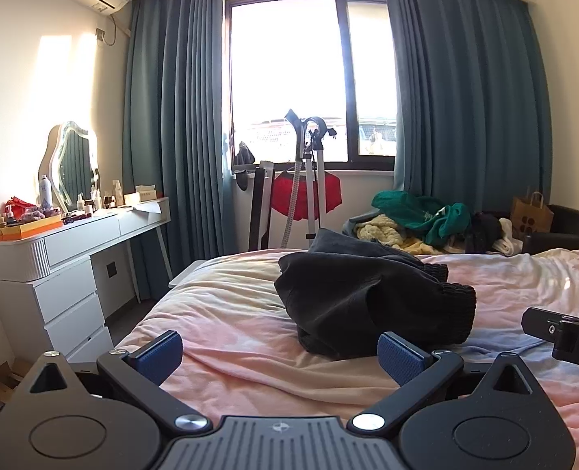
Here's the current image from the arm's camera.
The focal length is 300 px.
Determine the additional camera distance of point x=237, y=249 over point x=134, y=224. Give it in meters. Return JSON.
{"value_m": 0.55}
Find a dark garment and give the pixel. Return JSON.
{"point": [371, 299]}
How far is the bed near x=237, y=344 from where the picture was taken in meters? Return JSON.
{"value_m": 0.45}
